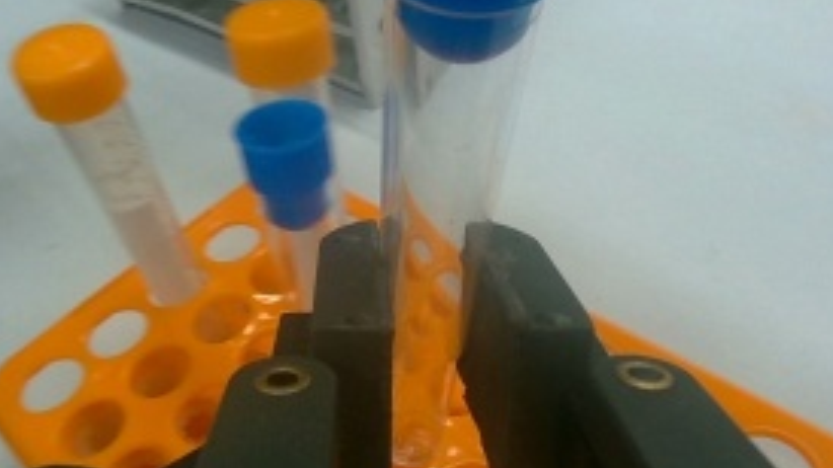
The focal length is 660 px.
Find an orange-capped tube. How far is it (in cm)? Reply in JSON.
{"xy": [65, 65], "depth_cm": 13.2}
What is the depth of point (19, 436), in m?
0.172
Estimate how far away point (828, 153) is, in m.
0.266
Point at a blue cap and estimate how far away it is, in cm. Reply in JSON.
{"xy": [281, 132], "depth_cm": 11.2}
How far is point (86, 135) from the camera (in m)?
0.142
